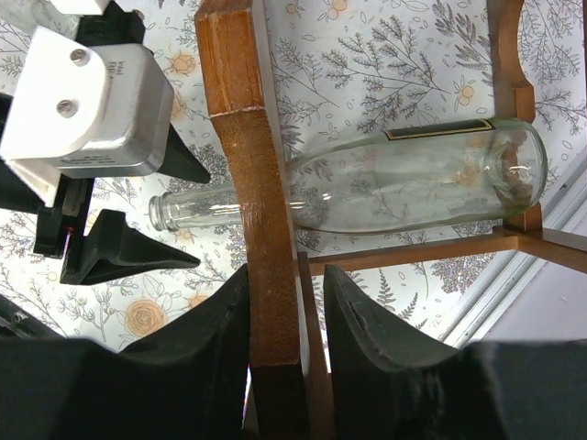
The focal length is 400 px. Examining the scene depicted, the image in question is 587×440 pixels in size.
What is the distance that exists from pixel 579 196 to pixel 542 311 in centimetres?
11.5

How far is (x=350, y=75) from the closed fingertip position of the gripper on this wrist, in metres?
0.261

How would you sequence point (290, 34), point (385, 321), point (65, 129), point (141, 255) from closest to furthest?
1. point (385, 321)
2. point (65, 129)
3. point (141, 255)
4. point (290, 34)

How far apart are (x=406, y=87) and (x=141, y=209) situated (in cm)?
26.7

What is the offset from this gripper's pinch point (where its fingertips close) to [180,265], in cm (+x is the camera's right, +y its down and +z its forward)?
(-7.6, 1.1, 11.8)

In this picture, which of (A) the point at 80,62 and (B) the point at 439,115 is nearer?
(A) the point at 80,62

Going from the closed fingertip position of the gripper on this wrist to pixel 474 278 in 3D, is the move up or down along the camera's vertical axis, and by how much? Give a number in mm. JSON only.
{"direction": "down", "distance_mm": 36}

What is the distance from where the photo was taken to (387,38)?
35.3 cm

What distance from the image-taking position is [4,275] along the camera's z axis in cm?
37.5

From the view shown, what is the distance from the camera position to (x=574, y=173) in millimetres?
368

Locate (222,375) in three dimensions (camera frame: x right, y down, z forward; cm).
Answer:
(-1.3, 2.8, 7.0)

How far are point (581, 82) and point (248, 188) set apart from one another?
389 mm

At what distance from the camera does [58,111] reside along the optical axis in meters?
0.126

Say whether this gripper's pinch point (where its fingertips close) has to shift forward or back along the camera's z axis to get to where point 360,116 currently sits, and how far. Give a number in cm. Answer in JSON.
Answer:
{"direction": "forward", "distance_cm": 21.2}

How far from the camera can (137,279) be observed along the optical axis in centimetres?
37.7

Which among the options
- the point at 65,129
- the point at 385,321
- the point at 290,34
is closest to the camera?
the point at 385,321

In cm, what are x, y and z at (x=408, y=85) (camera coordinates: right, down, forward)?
(10.4, -12.1, 35.7)

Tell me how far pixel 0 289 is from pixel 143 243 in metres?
0.259

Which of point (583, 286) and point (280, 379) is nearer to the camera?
point (280, 379)

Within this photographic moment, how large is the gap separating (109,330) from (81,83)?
31.7cm

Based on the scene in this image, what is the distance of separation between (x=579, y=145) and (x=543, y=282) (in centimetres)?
13.4

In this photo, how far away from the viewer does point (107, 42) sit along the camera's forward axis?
135 millimetres

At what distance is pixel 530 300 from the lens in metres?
0.386

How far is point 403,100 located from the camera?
1.177 feet

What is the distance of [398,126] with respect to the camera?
362 mm

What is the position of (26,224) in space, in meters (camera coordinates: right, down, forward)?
(-0.251, 0.004, 0.370)

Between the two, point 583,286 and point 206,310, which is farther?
point 583,286
